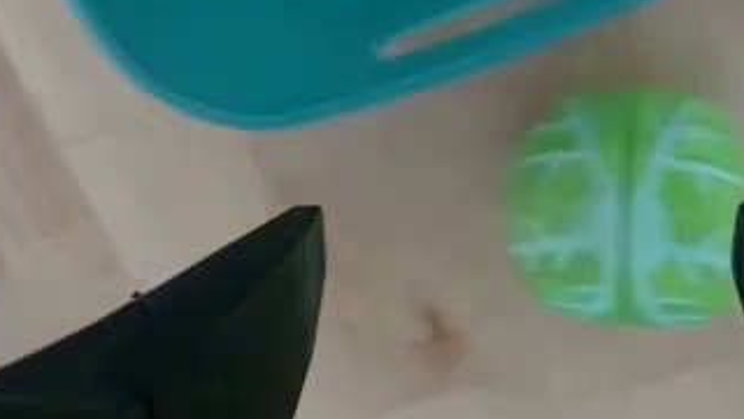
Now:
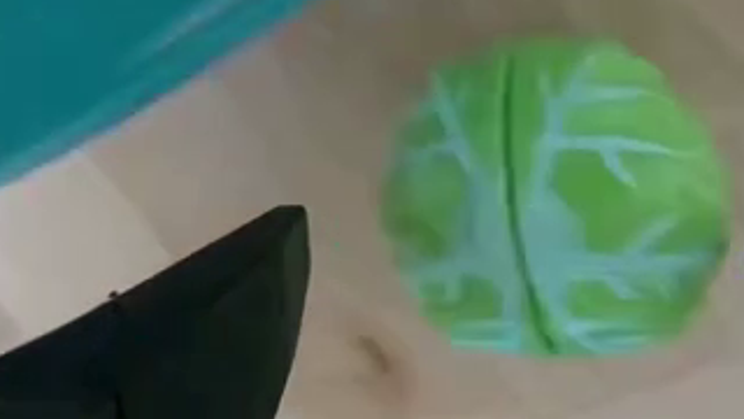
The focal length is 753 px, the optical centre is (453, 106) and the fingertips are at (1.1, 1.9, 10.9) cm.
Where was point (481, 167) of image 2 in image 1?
[605, 171]
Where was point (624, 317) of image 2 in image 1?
[690, 300]
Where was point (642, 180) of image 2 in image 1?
[716, 197]
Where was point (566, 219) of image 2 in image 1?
[662, 217]
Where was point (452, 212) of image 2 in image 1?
[575, 202]
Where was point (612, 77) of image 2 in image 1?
[703, 121]
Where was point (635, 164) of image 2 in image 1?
[714, 185]
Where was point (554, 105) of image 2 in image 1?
[665, 134]
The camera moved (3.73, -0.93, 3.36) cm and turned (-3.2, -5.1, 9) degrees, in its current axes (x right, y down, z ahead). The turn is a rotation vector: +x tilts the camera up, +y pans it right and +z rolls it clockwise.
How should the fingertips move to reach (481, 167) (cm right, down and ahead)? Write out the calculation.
In image 1: (605, 171)
Lens distortion: small
Without the rotation = (605, 171) rotated by (3.2, 5.1, -9) degrees = (681, 100)
Disparity in x = 681 - 481 = 200 px
Pixels from centre = 681 - 453 = 228 px
Depth = (focal length · move right - pixels from centre · move ahead) / disparity = (753 · 3.73 - 228 · 3.36) / 200 = (2808.69 - 766.08) / 200 = 2042.61 / 200 = 10.2 cm
Right of the camera = (x - centre x) · depth / focal length = (481 - 453) · 10.2 / 753 = 0.4 cm
Down from the camera = (y - centre y) · depth / focal length = (167 - 106) · 10.2 / 753 = 0.8 cm
From the fingertips = (right, down, depth) - fingertips = (0.4, 0.8, 10.2) - (1.1, 1.9, 10.9) = (-0.7, -1.1, -0.7) cm
If I closed now, would that point be between the fingertips? maybe
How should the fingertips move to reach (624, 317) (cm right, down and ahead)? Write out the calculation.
In image 1: (690, 300)
Lens distortion: small
Without the rotation = (690, 300) rotated by (3.2, 5.1, -9) degrees = (788, 216)
Disparity in x = 788 - 624 = 164 px
Pixels from centre = 788 - 453 = 335 px
Depth = (focal length · move right - pixels from centre · move ahead) / disparity = (753 · 3.73 - 335 · 3.36) / 164 = (2808.69 - 1125.6) / 164 = 1683.09 / 164 = 10.3 cm
Right of the camera = (x - centre x) · depth / focal length = (624 - 453) · 10.3 / 753 = 2.3 cm
Down from the camera = (y - centre y) · depth / focal length = (317 - 106) · 10.3 / 753 = 2.9 cm
From the fingertips = (right, down, depth) - fingertips = (2.3, 2.9, 10.3) - (1.1, 1.9, 10.9) = (1.2, 1.0, -0.6) cm
If I closed now, would that point be between the fingertips? yes
